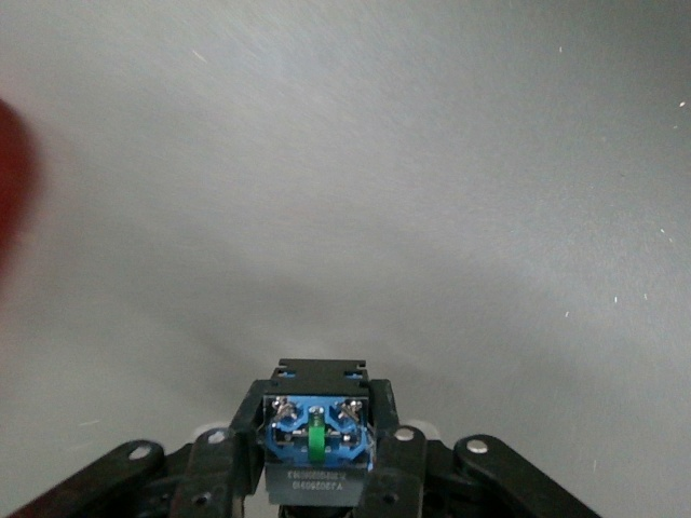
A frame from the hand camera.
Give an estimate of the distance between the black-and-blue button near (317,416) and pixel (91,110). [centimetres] The distance is about 19.6 cm.
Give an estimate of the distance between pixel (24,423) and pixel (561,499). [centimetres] The distance is about 30.5 cm.
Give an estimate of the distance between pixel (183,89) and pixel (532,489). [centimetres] The distance is about 22.0 cm.
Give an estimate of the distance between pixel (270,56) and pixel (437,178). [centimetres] The distance is about 10.1 cm.
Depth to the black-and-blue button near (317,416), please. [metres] 0.135 m or so.
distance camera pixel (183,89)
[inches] It's roughly 8.3 in from the lens.
